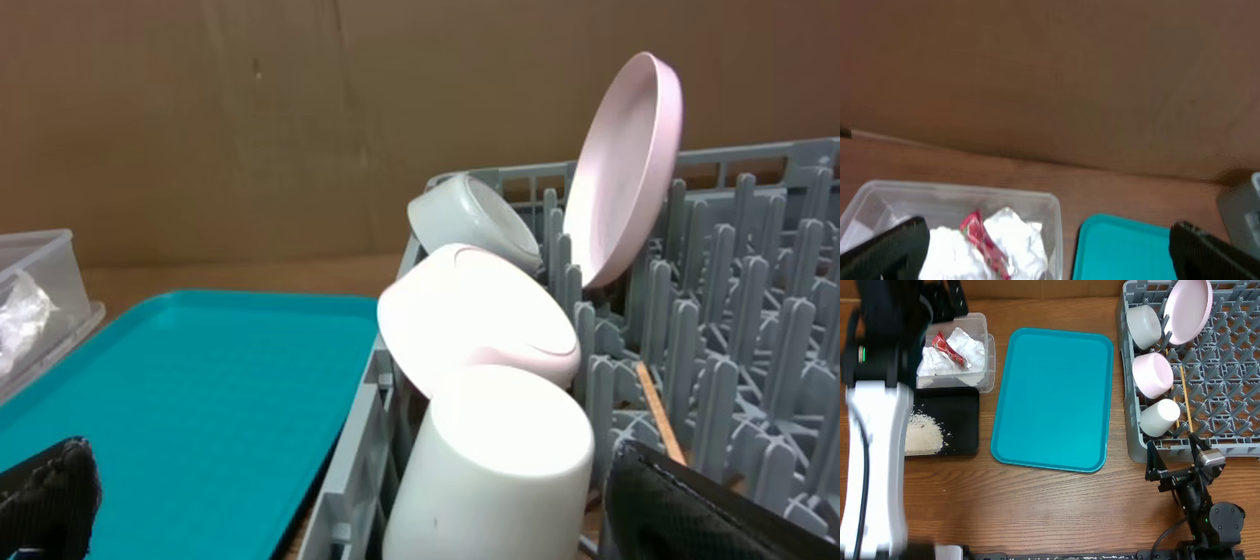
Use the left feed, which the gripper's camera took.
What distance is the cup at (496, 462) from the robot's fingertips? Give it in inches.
About 3.5 inches.
